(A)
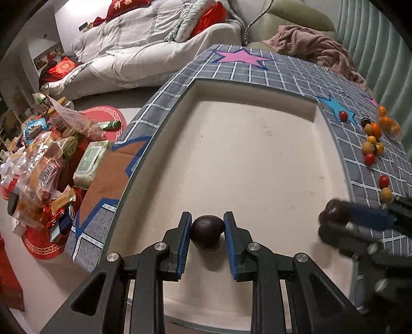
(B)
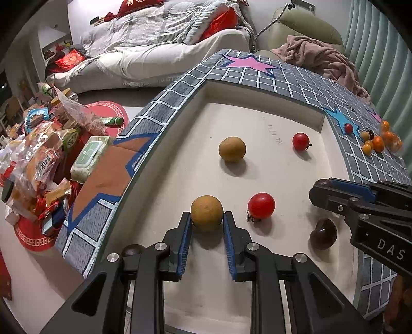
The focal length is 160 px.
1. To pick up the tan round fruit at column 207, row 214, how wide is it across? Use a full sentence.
To grasp the tan round fruit at column 207, row 214, the gripper must open about 0.023 meters.
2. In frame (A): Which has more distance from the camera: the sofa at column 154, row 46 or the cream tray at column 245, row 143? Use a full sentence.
Of the two, the cream tray at column 245, row 143 and the sofa at column 154, row 46, the farther is the sofa.
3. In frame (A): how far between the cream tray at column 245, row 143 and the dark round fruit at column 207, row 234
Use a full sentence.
Taking depth into account, the cream tray at column 245, row 143 and the dark round fruit at column 207, row 234 are 0.120 meters apart.
